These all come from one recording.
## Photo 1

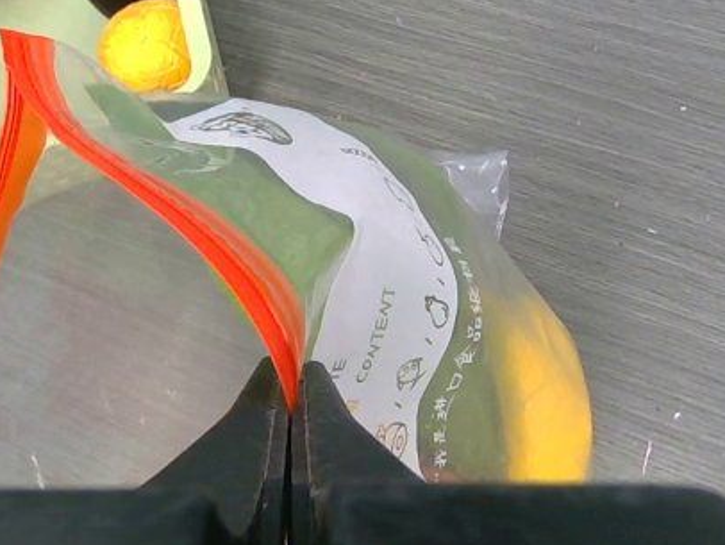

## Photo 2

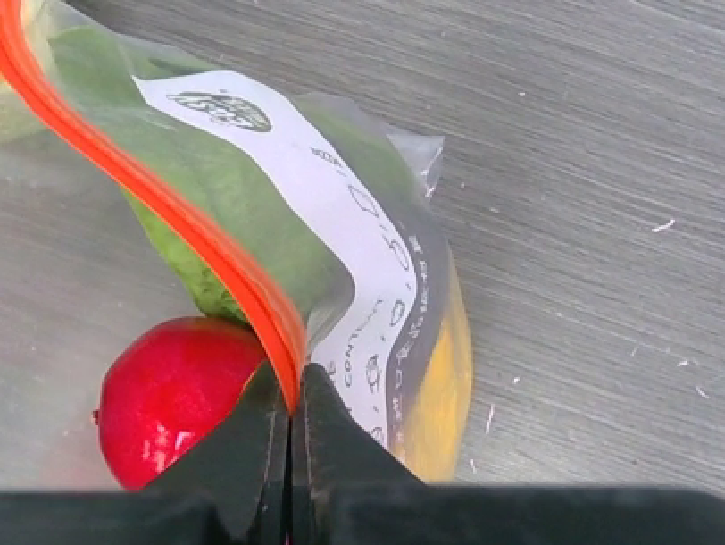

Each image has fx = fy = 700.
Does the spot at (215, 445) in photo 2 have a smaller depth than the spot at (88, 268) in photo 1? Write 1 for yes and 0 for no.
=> 1
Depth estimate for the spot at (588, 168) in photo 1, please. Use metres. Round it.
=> Approx. 0.37 m.
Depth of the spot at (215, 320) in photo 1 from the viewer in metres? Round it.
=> Approx. 0.39 m.
